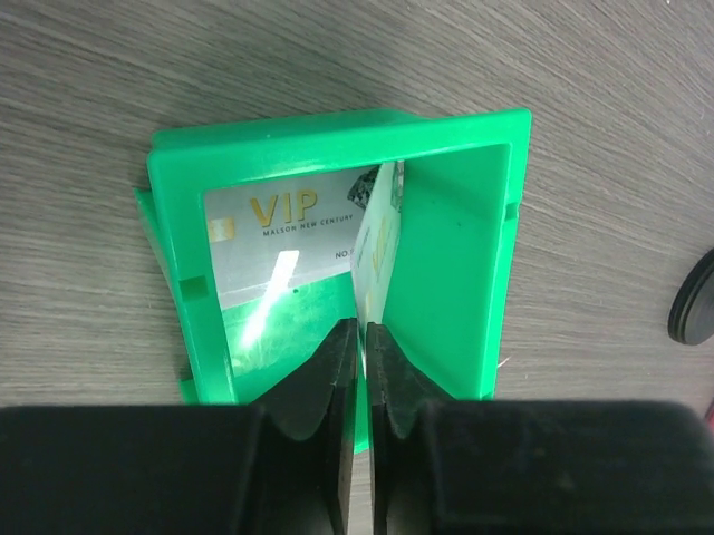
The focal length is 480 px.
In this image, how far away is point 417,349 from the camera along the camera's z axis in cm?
24.2

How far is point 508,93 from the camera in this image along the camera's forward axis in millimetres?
252

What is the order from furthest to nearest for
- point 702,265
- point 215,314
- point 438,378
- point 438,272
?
point 702,265 → point 438,378 → point 438,272 → point 215,314

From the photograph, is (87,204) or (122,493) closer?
(122,493)

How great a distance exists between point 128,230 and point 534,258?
0.25 metres

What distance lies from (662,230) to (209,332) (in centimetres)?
39.5

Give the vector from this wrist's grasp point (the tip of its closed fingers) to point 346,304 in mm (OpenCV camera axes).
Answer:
(-6, 0, 100)

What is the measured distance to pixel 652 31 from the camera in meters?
0.29

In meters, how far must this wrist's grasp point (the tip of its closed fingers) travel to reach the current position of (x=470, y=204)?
0.07

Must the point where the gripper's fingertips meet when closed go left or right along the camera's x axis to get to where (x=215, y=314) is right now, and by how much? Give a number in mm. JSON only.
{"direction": "left", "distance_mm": 38}

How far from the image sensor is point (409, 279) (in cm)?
23.2

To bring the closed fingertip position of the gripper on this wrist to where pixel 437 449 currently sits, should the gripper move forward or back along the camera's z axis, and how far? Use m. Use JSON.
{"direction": "back", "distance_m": 0.117}

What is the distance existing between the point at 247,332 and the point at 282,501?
188 mm

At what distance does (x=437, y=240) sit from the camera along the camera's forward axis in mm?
205

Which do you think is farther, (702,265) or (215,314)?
(702,265)

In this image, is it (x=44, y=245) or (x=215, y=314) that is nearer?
(x=215, y=314)

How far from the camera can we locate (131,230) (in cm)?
18.7

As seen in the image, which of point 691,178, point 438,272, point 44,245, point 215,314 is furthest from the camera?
point 691,178

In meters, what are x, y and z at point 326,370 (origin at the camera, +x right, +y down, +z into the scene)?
(-0.006, 0.021, 0.100)

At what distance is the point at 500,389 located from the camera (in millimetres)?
363

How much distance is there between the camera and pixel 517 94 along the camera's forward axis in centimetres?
25.5

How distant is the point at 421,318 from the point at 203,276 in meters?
0.13

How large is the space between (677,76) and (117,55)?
0.34m

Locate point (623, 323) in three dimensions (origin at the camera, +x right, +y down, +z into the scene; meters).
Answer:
(0.238, 0.050, 0.423)

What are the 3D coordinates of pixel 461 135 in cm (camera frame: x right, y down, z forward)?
(3.2, -4.1, 14.8)

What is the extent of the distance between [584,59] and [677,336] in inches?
13.28

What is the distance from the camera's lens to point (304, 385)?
91mm
